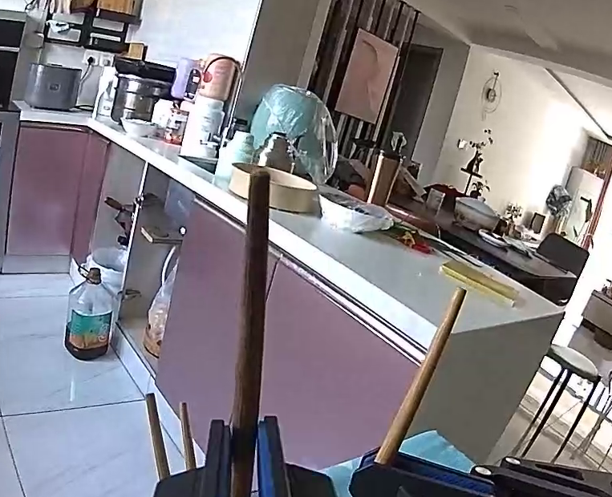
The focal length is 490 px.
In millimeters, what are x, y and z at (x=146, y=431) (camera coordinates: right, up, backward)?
(-489, -565, -1398)

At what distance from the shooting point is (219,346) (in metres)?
1.195

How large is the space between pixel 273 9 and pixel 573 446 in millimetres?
2691

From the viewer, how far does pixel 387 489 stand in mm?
152

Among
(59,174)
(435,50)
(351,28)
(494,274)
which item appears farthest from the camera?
(435,50)

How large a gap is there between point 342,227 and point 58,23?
2.028 meters

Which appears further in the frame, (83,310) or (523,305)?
(83,310)

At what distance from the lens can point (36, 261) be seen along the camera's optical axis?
2.092m

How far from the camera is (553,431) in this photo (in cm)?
246.2

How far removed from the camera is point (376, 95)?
371.3 centimetres

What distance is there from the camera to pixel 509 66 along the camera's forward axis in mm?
4621

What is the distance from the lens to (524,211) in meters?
5.522

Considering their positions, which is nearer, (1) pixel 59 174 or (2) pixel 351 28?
(1) pixel 59 174

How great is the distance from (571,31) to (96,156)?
3316 millimetres

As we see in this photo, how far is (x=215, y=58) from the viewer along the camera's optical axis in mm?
1604

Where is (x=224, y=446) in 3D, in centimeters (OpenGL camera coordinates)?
(-1.7, -4.3, -10.0)

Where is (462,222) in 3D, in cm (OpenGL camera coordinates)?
(77.7, 14.1, -236.8)

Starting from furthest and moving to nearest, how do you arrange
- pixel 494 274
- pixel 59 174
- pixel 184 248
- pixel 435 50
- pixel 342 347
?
pixel 435 50 → pixel 59 174 → pixel 184 248 → pixel 494 274 → pixel 342 347

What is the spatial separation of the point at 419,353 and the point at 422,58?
3958mm

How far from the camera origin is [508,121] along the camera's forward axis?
4875 millimetres

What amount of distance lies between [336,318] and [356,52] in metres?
3.024

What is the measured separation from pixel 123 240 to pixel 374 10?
9.090 feet

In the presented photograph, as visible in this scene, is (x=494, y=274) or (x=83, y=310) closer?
(x=494, y=274)
